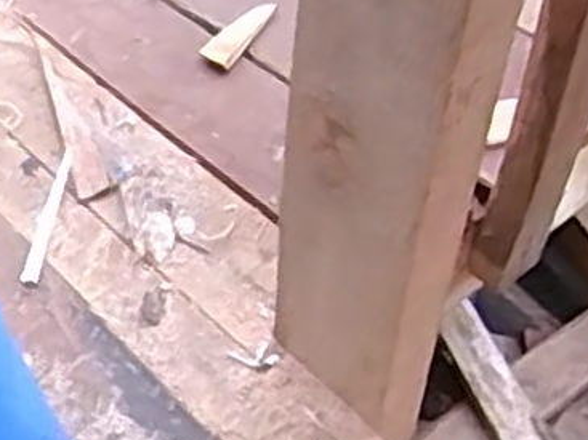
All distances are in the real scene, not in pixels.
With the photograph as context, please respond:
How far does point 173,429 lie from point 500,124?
16.03 inches

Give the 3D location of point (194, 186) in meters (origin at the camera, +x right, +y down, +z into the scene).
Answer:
(-0.072, -0.024, 0.787)

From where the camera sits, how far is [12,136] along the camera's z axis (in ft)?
2.668

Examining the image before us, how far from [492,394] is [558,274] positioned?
0.205m

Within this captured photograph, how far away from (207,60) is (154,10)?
9.3cm

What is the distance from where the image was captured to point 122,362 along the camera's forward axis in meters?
0.670

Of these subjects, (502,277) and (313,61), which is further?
(502,277)

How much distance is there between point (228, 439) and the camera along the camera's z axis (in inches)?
25.31

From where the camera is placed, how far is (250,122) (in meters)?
0.833

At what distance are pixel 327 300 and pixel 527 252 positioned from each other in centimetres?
25.8

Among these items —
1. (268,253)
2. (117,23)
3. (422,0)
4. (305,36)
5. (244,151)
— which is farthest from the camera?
(117,23)

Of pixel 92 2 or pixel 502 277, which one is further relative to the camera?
pixel 92 2

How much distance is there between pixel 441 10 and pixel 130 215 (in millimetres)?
371

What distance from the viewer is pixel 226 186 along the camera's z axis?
0.786 m

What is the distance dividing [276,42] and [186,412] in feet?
1.320

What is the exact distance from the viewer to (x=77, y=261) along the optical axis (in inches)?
28.69

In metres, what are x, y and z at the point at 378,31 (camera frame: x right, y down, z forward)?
(0.037, -0.084, 0.482)

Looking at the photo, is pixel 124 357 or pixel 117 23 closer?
pixel 124 357

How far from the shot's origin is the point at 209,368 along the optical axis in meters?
0.677

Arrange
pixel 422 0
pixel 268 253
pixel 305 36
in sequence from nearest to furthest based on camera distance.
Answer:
1. pixel 422 0
2. pixel 305 36
3. pixel 268 253

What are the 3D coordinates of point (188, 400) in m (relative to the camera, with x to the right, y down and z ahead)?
(-0.064, 0.108, 0.659)

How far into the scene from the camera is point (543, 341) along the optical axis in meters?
1.116

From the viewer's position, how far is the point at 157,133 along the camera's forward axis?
0.822 meters
